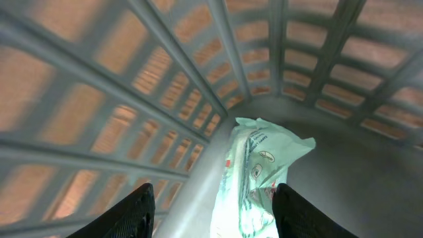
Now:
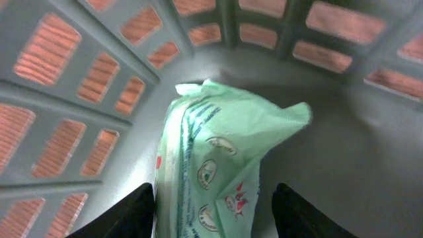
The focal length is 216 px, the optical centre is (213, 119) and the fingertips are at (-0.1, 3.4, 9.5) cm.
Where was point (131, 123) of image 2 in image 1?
[209, 141]
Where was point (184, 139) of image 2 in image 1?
[246, 150]
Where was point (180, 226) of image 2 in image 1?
[241, 198]
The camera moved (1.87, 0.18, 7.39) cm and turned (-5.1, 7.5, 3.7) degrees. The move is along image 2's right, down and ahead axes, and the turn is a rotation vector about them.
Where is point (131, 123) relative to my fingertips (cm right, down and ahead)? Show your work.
Match in image 1: (209, 141)
Lens distortion: small
With the camera's turn undone = (209, 141) rotated by (5.1, -7.5, -3.7) degrees = (181, 123)
Disparity in x = 181 − 131 = 50 px
Pixels from centre = 181 − 213 = -32 px
Depth = (focal length × move right − pixels from centre × move ahead) ÷ disparity = (216 × 1.87 − (-32) × 7.39) ÷ 50 = (403.92 − (-236.48)) ÷ 50 = 640.4 ÷ 50 = 12.8 cm
Right of the camera = (x − centre x) × depth ÷ focal length = (131 − 213) × 12.8 ÷ 216 = -4.9 cm
Down from the camera = (y − centre y) × depth ÷ focal length = (123 − 119) × 12.8 ÷ 216 = 0.2 cm
Offset = (right, down, depth) − fingertips = (-4.9, 0.2, 12.8) − (-0.1, 3.4, 9.5) = (-4.8, -3.2, 3.3) cm
If I closed now, would that point be between the fingertips? no
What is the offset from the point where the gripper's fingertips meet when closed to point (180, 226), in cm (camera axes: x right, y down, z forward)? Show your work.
Match in image 1: (241, 198)
Lens distortion: small
With the camera's turn undone = (241, 198) rotated by (5.1, -7.5, -3.7) degrees = (216, 175)
Disparity in y = 175 − 226 = -51 px
Pixels from centre = 175 − 119 = 56 px
Depth = (focal length × move down − pixels from centre × move ahead) ÷ disparity = (216 × 0.18 − 56 × 7.39) ÷ (-51) = (38.88 − 413.84) ÷ (-51) = -374.96 ÷ (-51) = 7.4 cm
Right of the camera = (x − centre x) × depth ÷ focal length = (180 − 213) × 7.4 ÷ 216 = -1.1 cm
Down from the camera = (y − centre y) × depth ÷ focal length = (226 − 119) × 7.4 ÷ 216 = 3.7 cm
Offset = (right, down, depth) − fingertips = (-1.1, 3.7, 7.4) − (-0.1, 3.4, 9.5) = (-1.0, 0.3, -2.1) cm
If I closed now, would that point be between the fingertips? yes
